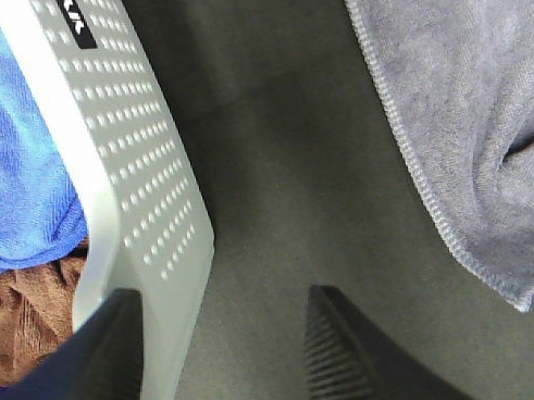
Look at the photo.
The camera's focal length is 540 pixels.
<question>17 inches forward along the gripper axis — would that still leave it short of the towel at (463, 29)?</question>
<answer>no</answer>
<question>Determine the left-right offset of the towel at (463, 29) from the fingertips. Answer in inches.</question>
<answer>right by 5.0 inches</answer>
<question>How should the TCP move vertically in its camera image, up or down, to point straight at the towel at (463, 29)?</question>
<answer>up</answer>
